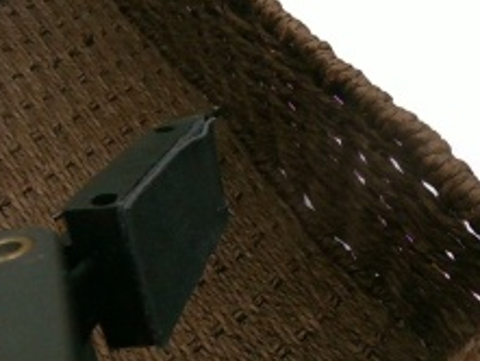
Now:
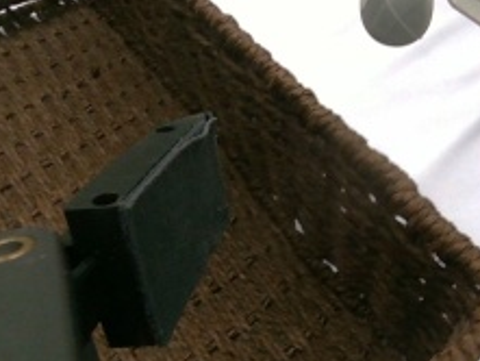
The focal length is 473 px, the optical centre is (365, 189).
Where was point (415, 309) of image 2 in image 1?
[441, 288]
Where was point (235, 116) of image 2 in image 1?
[240, 81]
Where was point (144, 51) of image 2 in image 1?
[140, 16]
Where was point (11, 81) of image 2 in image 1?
out of view
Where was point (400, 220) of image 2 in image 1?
[429, 188]
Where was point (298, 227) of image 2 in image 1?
[308, 202]
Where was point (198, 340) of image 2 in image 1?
[203, 322]
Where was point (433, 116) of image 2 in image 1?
[448, 87]
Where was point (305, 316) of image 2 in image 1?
[316, 297]
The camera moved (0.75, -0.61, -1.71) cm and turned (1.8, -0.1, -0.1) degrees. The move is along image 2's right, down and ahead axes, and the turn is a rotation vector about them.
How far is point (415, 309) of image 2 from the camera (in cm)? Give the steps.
In image 1: (441, 288)
Lens distortion: small
Without the rotation = (441, 288) rotated by (-1.8, 0.1, 0.1) degrees = (442, 304)
Shift in x = 442 - 415 = 27 px
Pixels from centre = 442 - 365 = 77 px
Depth = (focal length × move right - pixels from centre × move ahead) / shift = (473 × 0.75 - 77 × (-1.71)) / 27 = (354.75 - (-131.67)) / 27 = 486.42 / 27 = 18.0 cm
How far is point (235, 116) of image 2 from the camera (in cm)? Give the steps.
In image 1: (240, 81)
Lens distortion: small
Without the rotation = (240, 81) rotated by (-1.8, 0.1, 0.1) degrees = (242, 96)
Shift in y = 96 - 116 = -20 px
Pixels from centre = 96 - 189 = -93 px
Depth = (focal length × move down - pixels from centre × move ahead) / shift = (473 × (-0.61) - (-93) × (-1.71)) / (-20) = (-288.53 - 159.03) / (-20) = -447.56 / (-20) = 22.4 cm
